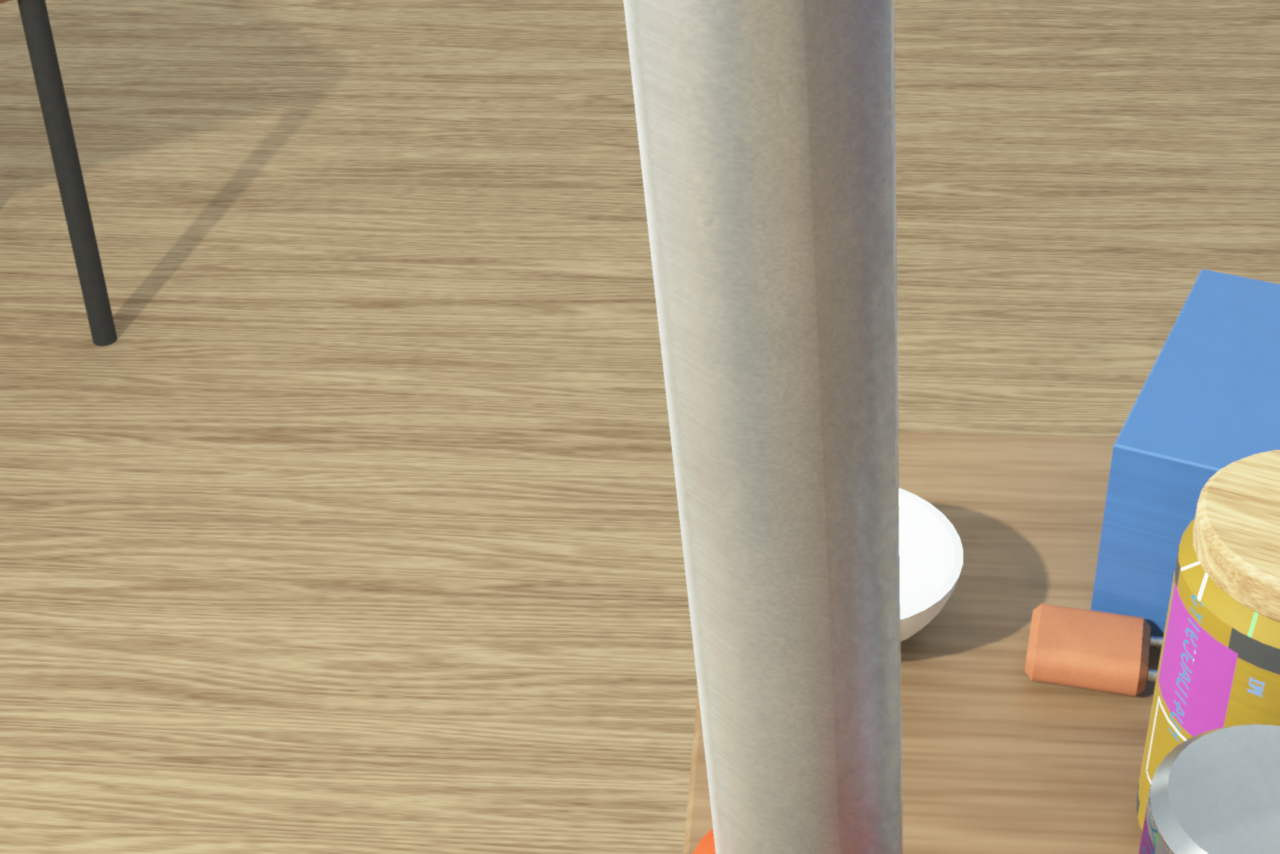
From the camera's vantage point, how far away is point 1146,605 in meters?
0.714

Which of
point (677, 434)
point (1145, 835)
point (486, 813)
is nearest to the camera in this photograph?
point (677, 434)

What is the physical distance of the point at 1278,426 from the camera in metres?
0.689

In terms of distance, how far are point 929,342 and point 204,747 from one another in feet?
3.143

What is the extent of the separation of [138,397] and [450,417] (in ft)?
1.175

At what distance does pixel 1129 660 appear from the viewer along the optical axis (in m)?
0.693

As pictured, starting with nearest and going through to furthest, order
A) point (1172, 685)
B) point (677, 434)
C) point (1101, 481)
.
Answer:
point (677, 434) → point (1172, 685) → point (1101, 481)

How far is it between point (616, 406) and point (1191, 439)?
1429mm

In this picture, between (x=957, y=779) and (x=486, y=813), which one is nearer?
(x=957, y=779)

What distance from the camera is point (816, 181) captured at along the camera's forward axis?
317mm

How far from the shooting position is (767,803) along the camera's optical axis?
16.50 inches

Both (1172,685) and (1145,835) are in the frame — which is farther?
(1172,685)

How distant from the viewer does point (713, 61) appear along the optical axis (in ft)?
0.995

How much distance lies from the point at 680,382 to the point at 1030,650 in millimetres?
382

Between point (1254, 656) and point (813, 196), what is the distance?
0.988ft

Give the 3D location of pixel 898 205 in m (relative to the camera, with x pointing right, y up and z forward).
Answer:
(0.334, 0.286, 2.461)

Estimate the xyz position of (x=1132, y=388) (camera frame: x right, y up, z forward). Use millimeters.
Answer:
(542, 42, 2097)

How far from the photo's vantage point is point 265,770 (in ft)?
5.397

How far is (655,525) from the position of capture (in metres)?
1.916

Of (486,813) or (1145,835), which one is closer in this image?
(1145,835)

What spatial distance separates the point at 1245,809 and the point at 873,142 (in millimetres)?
249

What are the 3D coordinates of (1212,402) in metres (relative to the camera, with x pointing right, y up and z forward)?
(0.211, 0.009, 0.703)

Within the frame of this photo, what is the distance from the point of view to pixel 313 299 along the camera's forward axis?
7.556 feet
